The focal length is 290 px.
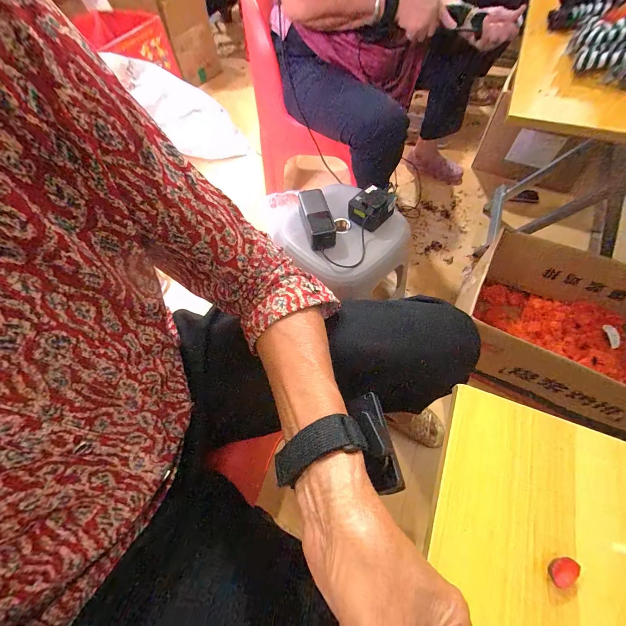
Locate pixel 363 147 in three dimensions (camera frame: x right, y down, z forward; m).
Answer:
(0.141, -0.460, 0.801)

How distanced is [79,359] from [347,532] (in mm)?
201

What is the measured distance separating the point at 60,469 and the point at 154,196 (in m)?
0.212

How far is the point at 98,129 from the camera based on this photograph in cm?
17.3

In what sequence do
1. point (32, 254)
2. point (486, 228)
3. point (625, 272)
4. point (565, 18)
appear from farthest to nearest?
1. point (486, 228)
2. point (625, 272)
3. point (565, 18)
4. point (32, 254)

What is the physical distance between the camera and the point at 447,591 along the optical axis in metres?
0.156

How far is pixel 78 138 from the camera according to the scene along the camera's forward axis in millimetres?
162

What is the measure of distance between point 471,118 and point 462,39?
2.774ft

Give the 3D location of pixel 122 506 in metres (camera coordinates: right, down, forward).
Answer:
(-0.170, 0.173, 0.270)

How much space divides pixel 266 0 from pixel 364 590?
116.3 centimetres

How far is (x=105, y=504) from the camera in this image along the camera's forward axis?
0.864 ft

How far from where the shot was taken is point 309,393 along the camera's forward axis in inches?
8.65

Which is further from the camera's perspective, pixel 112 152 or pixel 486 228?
pixel 486 228

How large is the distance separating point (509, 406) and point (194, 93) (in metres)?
1.662

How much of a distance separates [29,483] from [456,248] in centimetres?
109.7

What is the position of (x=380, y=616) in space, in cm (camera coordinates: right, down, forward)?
(3.2, 13.9, 13.8)

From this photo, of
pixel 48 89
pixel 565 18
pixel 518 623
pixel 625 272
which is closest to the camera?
pixel 48 89

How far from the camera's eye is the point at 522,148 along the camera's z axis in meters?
1.039

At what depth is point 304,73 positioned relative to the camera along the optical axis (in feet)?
2.373

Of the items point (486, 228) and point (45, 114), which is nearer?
point (45, 114)

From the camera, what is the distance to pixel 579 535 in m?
0.207

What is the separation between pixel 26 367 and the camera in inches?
6.80

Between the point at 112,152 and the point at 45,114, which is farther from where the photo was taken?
the point at 112,152
